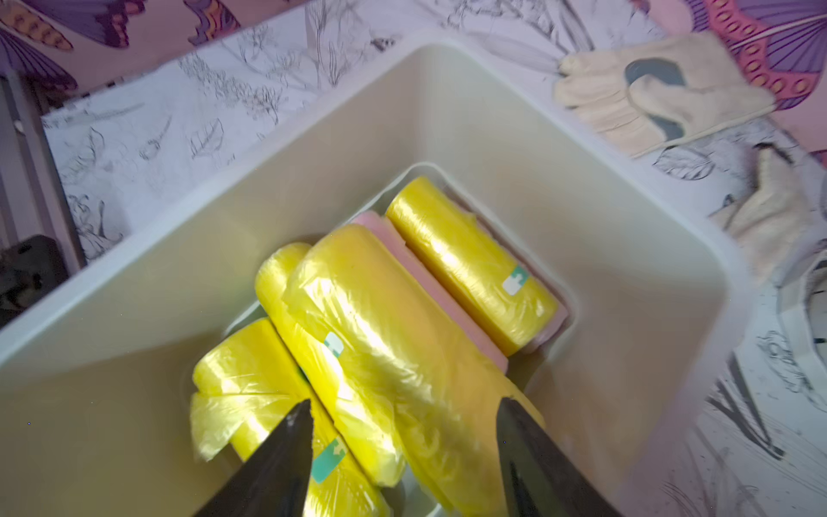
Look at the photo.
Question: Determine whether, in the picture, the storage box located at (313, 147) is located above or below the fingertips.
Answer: above

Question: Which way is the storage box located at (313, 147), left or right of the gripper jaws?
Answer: left

